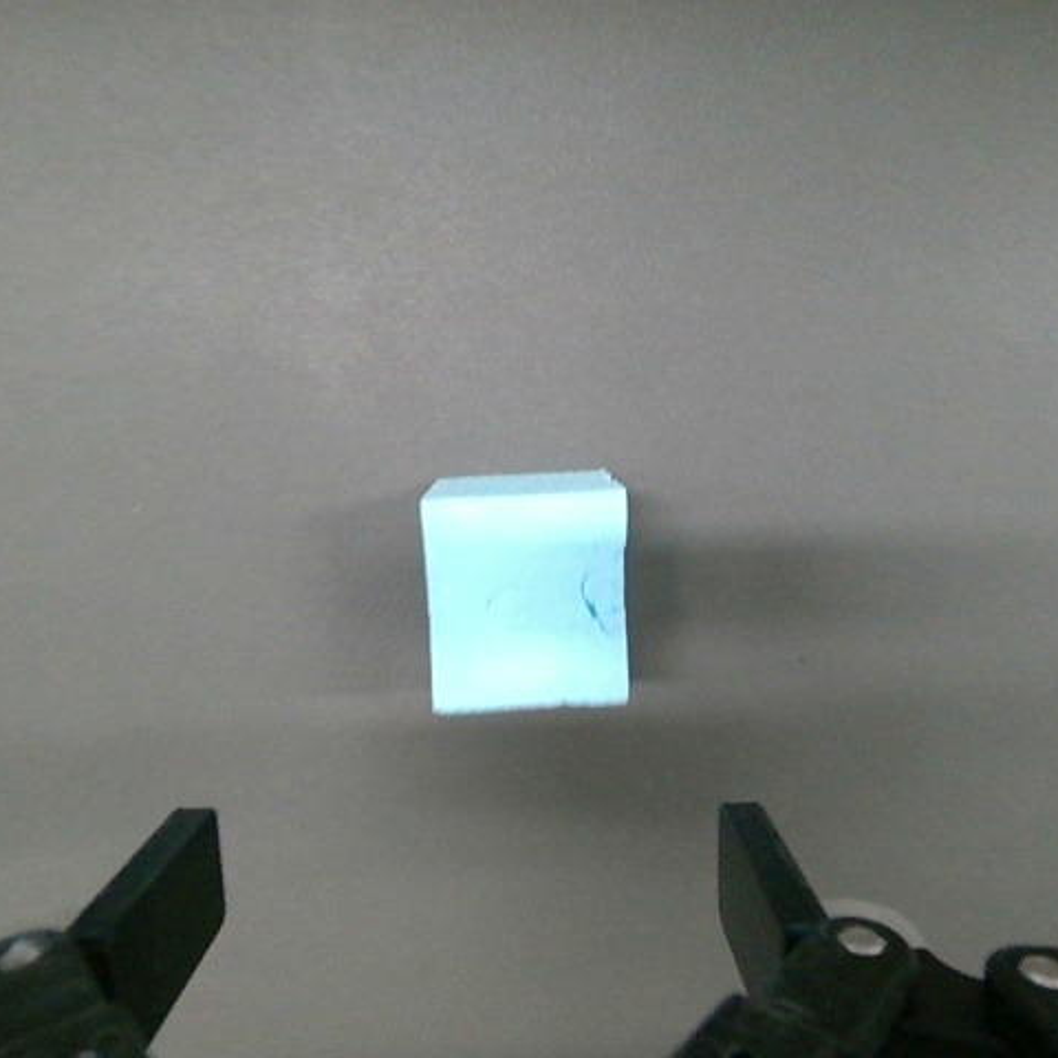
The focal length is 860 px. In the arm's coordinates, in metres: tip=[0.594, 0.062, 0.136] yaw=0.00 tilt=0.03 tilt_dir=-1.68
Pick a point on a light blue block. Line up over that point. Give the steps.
Light blue block: at (523, 549)
Spot straight below the gripper: (499, 668)
Offset right in the image ≈ 0.010 m
Offset up in the image ≈ 0.050 m
Image right, in the arm's axes = (cos(yaw), sin(yaw)) = (cos(0.00), sin(0.00)) = (1.000, 0.000)
Image up, in the arm's axes = (-sin(yaw), cos(yaw)) = (0.000, 1.000)
Move = offset right × image right + offset up × image up = 0.010 × (1.000, 0.000) + 0.050 × (0.000, 1.000) = (0.010, 0.050) m
Target = tip + move = (0.594, 0.062) + (0.010, 0.050) = (0.604, 0.112) m
Length of the move = √(0.010² + 0.050²) = 0.051 m
Lined up to begin with (within 0.02 m)? 0.051 ≥ 0.02, so no
